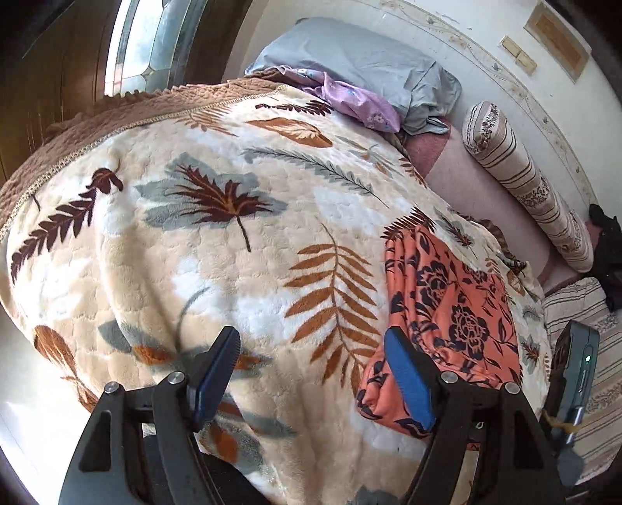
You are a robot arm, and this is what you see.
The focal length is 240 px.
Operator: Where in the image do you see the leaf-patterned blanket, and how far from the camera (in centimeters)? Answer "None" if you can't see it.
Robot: column 233, row 232, 20.6 cm
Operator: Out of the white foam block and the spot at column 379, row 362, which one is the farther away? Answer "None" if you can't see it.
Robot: None
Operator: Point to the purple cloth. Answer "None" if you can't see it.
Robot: column 358, row 97
